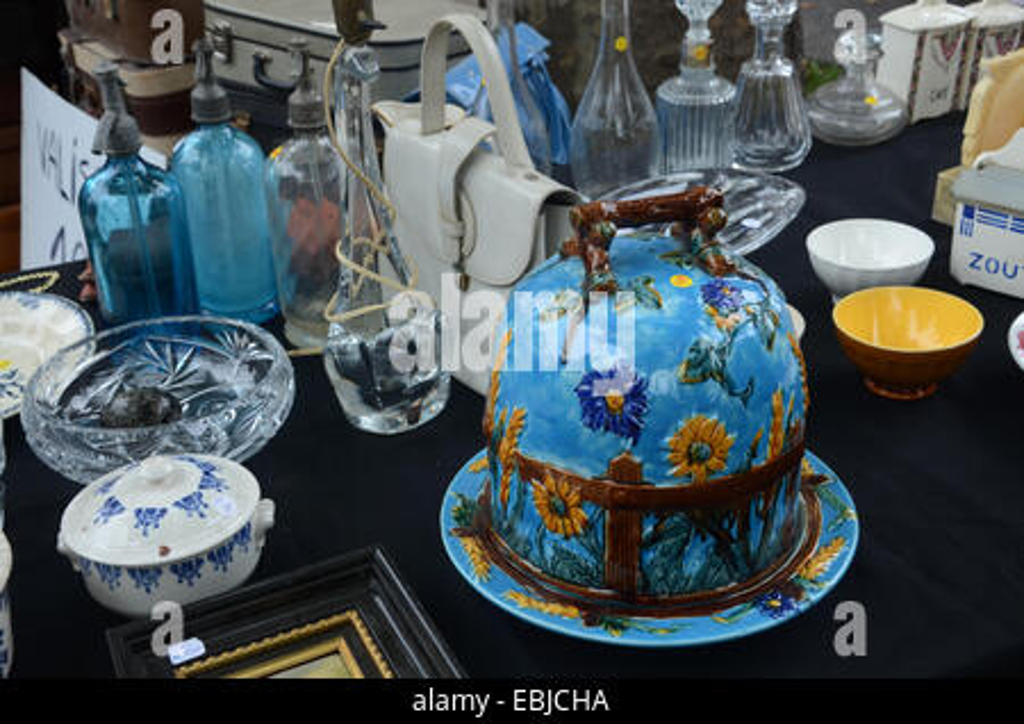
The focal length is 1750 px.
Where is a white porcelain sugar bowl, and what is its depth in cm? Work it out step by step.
Location: (167, 531)
Endpoints: (60, 552), (271, 508)
Span in the image = √((271 − 60)² + (552 − 508)²) = 216 px
Actual span ≈ 15.4 cm
Depth = focal length × actual span ÷ span in the image = 1750 × 15.4 ÷ 216 = 124.8 cm
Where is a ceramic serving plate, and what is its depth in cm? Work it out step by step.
Location: (661, 629)
Endpoints: (469, 579), (847, 565)
Span in the image = √((847 − 469)² + (579 − 565)²) = 378 px
Actual span ≈ 27.2 cm
Depth = focal length × actual span ÷ span in the image = 1750 × 27.2 ÷ 378 = 125.9 cm
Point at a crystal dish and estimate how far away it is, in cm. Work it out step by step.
Location: (171, 372)
Endpoints: (23, 420), (292, 372)
Span in the image = √((292 − 23)² + (420 − 372)²) = 273 px
Actual span ≈ 23.4 cm
Depth = focal length × actual span ÷ span in the image = 1750 × 23.4 ÷ 273 = 150.0 cm
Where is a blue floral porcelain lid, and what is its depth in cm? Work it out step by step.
Location: (649, 367)
Endpoints: (494, 372), (804, 367)
Span in the image = √((804 − 494)² + (372 − 367)²) = 310 px
Actual span ≈ 21.5 cm
Depth = focal length × actual span ÷ span in the image = 1750 × 21.5 ÷ 310 = 121.4 cm
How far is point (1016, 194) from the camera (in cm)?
167.6
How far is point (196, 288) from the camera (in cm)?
165.3
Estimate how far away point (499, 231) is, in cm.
143.5
